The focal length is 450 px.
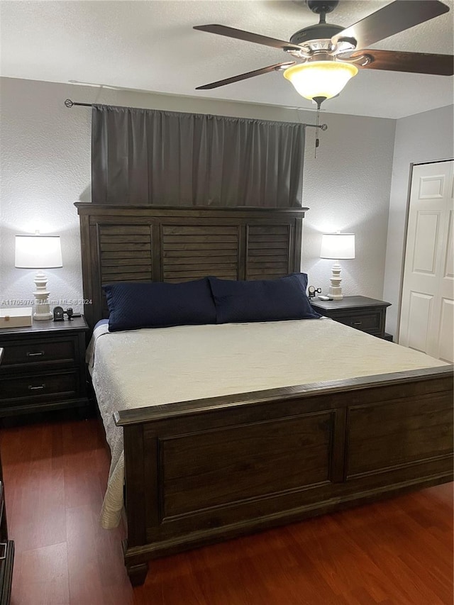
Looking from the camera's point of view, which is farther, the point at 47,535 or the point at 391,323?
the point at 391,323

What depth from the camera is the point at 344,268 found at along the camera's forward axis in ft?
14.8

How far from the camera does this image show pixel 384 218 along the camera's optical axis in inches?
181

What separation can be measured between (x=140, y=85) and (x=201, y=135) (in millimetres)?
624

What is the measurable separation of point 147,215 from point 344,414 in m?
2.25

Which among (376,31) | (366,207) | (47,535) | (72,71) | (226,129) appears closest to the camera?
(376,31)

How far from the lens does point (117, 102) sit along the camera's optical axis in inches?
137

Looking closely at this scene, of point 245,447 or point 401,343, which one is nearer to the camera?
point 245,447

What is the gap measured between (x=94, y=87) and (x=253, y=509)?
312 centimetres

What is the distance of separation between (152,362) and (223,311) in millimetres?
1074

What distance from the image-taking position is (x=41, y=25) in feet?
7.45

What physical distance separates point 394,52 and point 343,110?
91.6 inches

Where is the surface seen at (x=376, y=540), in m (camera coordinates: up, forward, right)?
(-1.11, 2.07, 0.69)

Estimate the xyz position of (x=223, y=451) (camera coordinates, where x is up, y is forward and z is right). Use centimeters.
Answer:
(-63, 190, -2)

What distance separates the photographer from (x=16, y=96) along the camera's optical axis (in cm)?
322

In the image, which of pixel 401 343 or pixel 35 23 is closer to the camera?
pixel 35 23

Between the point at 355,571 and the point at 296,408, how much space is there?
0.71m

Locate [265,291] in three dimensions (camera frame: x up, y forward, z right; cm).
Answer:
(9, 357, 31)

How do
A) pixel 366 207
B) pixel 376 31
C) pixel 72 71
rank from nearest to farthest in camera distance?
pixel 376 31 → pixel 72 71 → pixel 366 207

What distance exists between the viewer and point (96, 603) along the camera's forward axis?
1.74 metres

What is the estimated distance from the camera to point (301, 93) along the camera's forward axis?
2094mm

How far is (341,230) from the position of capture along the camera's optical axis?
4.39 metres

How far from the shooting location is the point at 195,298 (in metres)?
3.41
